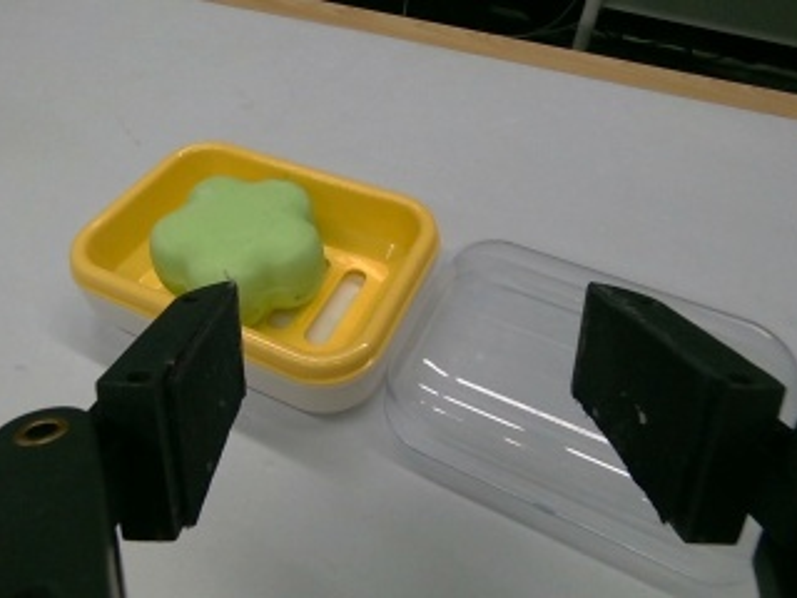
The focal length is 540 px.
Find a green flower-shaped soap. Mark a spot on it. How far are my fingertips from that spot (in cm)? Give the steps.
Where the fingertips would meet: pixel (405, 330), depth ≈ 11.2 cm
Green flower-shaped soap: pixel (240, 235), depth ≈ 19.5 cm
Forward = object depth - fingertip depth = 19.5 - 11.2 = 8.3 cm
Right of the fingertips ≈ -5.3 cm
Down from the fingertips ≈ -2.9 cm
Total distance = √(forward² + right² + down²) = √(8.3² + (-5.3)² + (-2.9)²) = 10.3 cm
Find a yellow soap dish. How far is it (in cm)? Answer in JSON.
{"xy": [379, 255], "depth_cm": 23.5}
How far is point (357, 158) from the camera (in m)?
0.301
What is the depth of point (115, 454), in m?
0.069
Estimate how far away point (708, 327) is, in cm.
22.0
